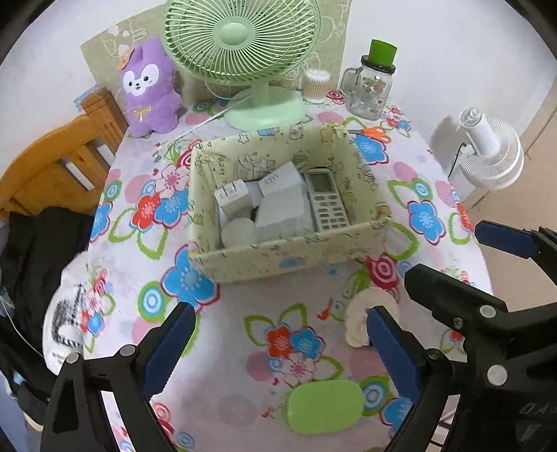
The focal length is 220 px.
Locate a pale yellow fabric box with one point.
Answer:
(292, 258)

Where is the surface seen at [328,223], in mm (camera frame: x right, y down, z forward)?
(62, -4, 272)

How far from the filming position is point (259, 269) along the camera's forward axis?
22.8cm

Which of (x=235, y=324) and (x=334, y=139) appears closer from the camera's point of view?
(x=235, y=324)

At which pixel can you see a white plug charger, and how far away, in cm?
(232,198), 26.3 cm

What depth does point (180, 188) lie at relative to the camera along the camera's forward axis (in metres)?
0.337

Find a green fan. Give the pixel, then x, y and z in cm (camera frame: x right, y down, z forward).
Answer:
[256, 110], at (-4.5, -23.3, 40.0)

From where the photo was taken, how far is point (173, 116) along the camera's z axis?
39.8 centimetres

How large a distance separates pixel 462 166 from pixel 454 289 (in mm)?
780

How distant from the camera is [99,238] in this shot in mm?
297

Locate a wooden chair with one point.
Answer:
(50,171)

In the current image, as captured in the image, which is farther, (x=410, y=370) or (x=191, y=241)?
(x=191, y=241)

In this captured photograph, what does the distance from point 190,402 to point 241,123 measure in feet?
1.539

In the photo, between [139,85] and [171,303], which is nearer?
[171,303]

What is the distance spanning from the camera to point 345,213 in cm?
28.1

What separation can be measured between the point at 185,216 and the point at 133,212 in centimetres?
10.9

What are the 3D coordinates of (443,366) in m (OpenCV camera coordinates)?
(0.059, 0.048, 0.050)

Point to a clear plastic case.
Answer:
(281, 211)

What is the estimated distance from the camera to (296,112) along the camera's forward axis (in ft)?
1.350

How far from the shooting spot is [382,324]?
0.086m

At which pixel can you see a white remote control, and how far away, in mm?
[326, 204], 287 mm

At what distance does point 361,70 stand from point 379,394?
1.798 ft

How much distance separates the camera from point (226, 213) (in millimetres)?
276
